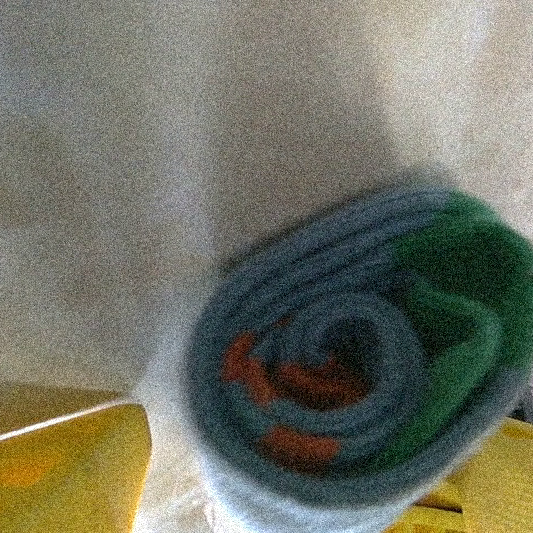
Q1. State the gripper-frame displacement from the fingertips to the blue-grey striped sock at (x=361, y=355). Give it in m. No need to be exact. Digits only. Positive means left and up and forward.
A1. [-0.01, 0.02, 0.00]

